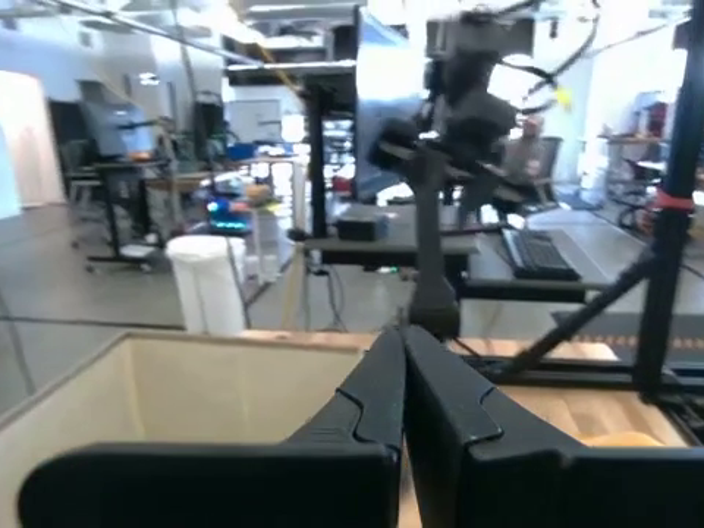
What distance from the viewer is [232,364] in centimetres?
53.9

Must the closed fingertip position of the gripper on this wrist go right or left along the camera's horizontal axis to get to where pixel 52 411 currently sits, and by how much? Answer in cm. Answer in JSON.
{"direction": "left", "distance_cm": 28.1}

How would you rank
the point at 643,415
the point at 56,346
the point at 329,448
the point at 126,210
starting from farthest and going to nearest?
the point at 126,210, the point at 56,346, the point at 643,415, the point at 329,448

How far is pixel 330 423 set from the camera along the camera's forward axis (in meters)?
0.062

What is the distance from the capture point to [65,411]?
443mm

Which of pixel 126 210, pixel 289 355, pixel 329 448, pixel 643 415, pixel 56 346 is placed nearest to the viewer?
pixel 329 448

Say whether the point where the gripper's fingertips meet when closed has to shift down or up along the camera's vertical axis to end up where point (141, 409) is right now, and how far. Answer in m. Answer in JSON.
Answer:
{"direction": "down", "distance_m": 0.155}

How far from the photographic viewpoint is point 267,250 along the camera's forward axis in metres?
3.895

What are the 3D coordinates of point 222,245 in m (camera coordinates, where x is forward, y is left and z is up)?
(2.919, 0.793, 0.112)

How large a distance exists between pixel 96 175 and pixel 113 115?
51.9cm

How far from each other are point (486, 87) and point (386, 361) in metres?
0.498

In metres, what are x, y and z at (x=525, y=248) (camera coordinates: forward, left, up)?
(1.356, -0.501, 0.044)

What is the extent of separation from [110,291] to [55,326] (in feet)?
2.117

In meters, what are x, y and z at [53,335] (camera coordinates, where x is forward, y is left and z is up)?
(3.036, 1.904, -0.454)

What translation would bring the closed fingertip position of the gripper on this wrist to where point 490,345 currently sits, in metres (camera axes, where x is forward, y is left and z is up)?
(0.846, -0.269, -0.145)

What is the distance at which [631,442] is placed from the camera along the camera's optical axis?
608 millimetres

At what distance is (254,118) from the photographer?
5.061 metres

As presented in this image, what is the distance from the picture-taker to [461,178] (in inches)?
20.68

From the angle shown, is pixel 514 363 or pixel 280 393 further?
pixel 514 363

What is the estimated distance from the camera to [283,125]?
5.082 meters

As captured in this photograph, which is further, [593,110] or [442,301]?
[593,110]

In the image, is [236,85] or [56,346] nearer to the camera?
[56,346]

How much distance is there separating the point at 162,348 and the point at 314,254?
2.564 feet

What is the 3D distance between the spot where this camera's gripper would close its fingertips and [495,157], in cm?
46.8

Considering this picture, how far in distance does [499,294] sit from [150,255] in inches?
148.20

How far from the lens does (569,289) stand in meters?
1.178

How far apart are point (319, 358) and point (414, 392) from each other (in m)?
0.445
